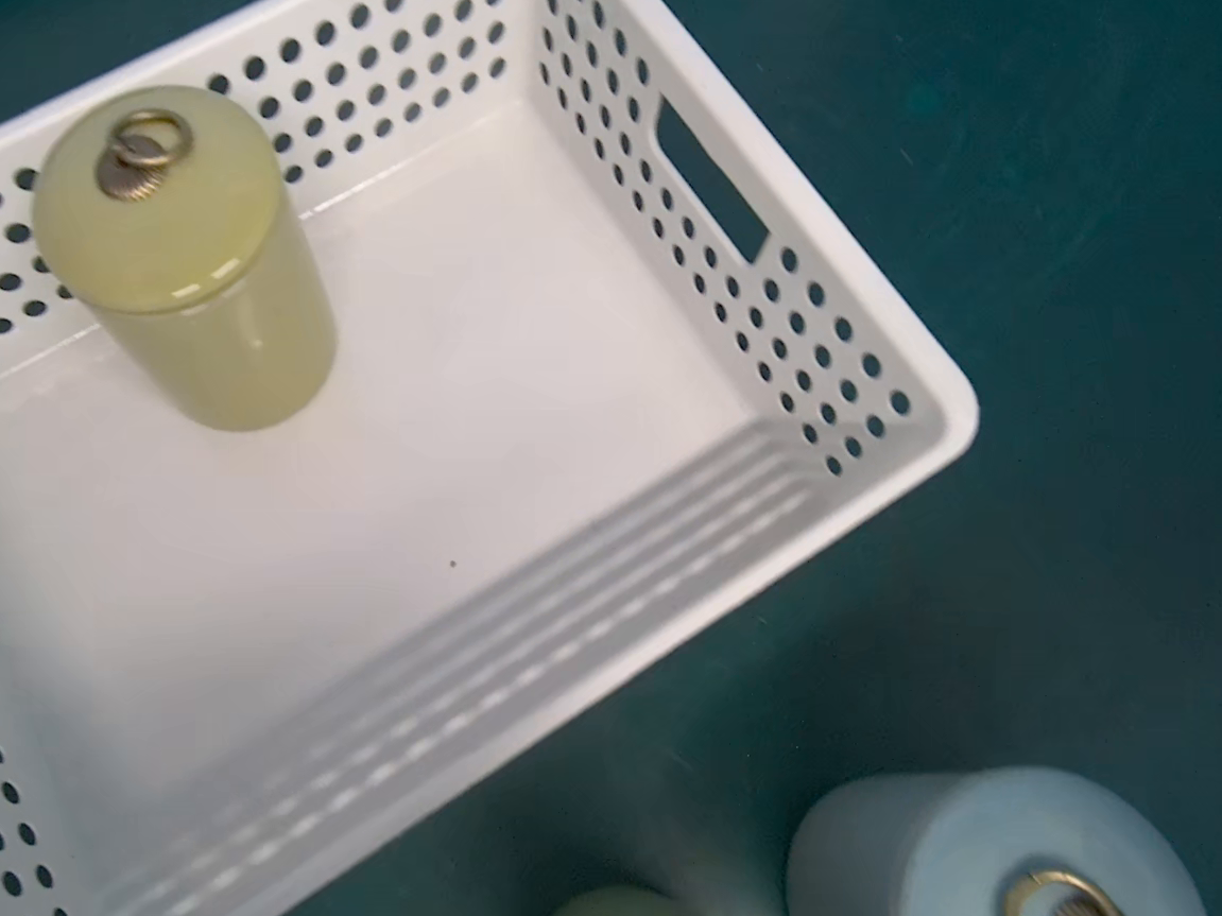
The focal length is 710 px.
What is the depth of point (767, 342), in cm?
27.5
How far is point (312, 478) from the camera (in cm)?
28.9
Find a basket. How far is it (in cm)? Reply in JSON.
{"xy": [135, 653], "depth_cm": 27.2}
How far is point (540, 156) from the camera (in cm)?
32.7
